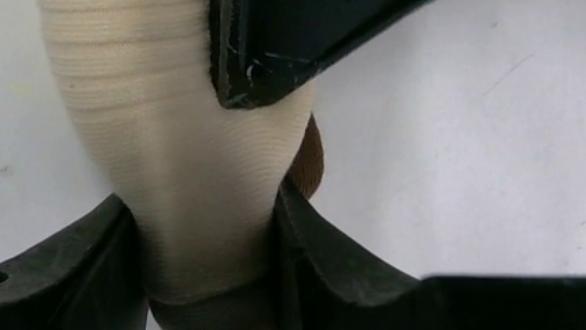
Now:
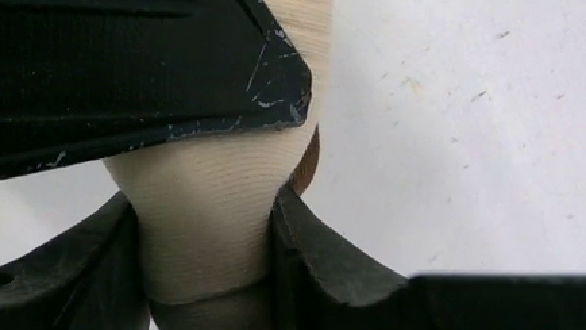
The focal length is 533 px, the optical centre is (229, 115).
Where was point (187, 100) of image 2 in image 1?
moved
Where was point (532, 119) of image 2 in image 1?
out of view
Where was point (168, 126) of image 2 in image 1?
moved
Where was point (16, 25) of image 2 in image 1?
moved
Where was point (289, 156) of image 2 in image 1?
moved
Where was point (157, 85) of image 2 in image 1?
moved
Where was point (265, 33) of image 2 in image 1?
moved
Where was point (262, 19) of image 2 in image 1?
moved
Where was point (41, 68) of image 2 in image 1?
moved
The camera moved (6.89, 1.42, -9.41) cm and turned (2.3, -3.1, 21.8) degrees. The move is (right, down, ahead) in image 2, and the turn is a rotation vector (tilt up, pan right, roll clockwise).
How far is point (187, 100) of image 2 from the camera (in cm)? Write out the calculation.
Same point in image 1: it moved, so can't triangulate
Depth by eye ≈ 9.8 cm
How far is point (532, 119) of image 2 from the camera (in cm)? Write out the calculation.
Same point in image 1: out of view, so can't triangulate
Depth by eye ≈ 32.2 cm
